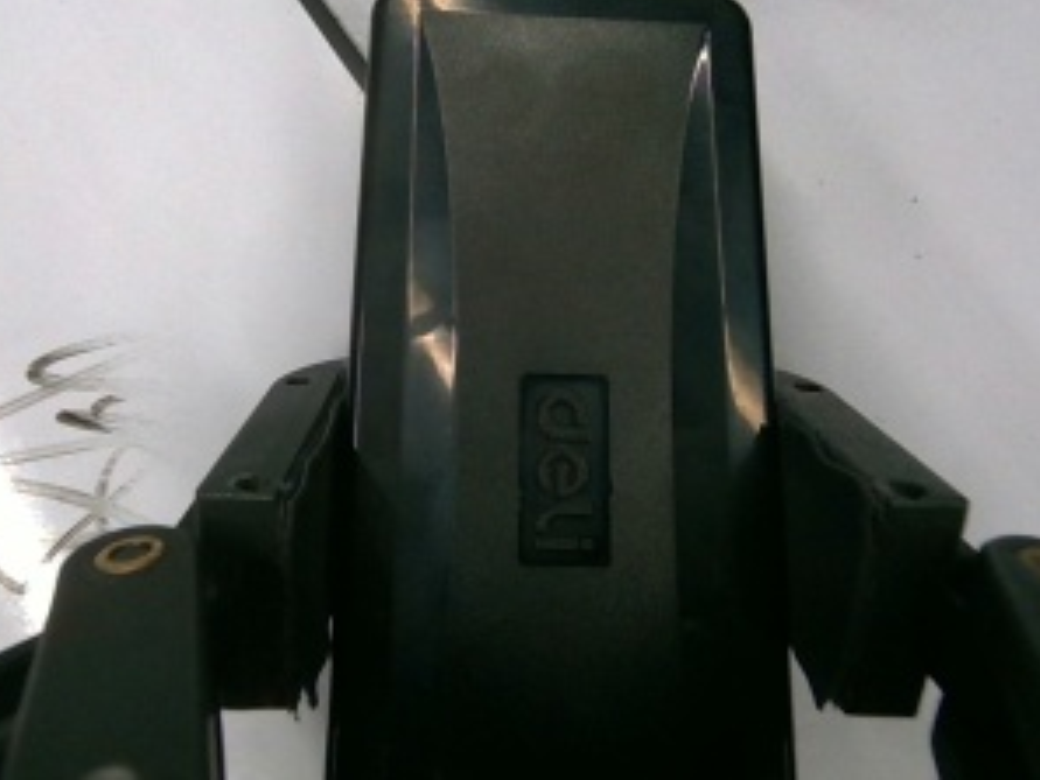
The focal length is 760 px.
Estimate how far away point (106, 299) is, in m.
0.113
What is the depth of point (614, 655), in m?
0.073
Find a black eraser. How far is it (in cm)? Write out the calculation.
Pixel: (558, 376)
Edges: (351, 379), (768, 379)
Apparent size = 768 − 351 = 417 px
True size ≈ 4.4 cm
Depth = focal length × true size / apparent size = 760 × 4.4 / 417 = 8.0 cm
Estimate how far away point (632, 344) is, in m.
0.079
